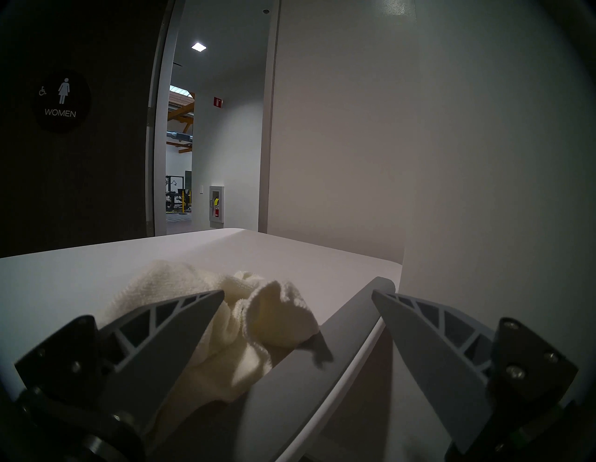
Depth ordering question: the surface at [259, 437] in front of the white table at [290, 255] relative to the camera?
yes

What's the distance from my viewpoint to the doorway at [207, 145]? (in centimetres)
Close to 346.8 centimetres.

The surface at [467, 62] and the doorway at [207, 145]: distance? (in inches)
Approximately 151.3 inches.

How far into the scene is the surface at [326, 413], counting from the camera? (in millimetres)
115 millimetres from the camera.

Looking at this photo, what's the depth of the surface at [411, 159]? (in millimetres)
Maybe 503 millimetres.

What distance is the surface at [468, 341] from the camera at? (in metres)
It's about 0.062 metres away.

